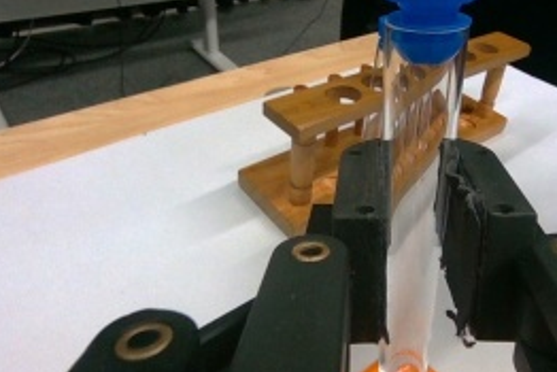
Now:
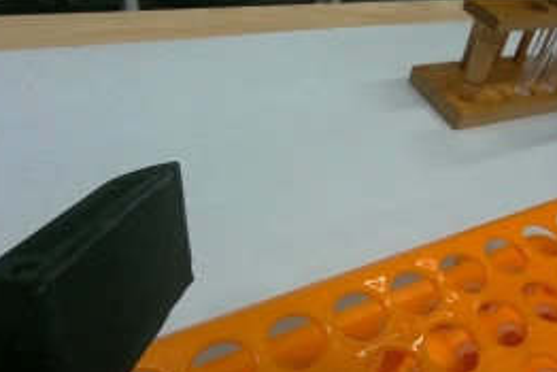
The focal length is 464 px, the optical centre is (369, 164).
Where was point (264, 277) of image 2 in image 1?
out of view
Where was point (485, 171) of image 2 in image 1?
hidden
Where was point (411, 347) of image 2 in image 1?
out of view
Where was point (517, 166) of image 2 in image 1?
hidden
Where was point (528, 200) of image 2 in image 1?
hidden
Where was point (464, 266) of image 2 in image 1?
out of view
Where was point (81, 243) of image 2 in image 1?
on the gripper
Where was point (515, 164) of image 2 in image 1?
hidden
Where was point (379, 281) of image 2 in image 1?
out of view
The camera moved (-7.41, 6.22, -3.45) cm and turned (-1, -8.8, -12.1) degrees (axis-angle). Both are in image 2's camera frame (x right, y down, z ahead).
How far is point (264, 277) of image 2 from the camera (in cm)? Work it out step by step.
Match in image 1: out of view, so can't triangulate
Depth ≈ 21.3 cm
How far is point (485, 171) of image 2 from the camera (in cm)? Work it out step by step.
Match in image 1: hidden, so can't triangulate
Depth ≈ 30.6 cm
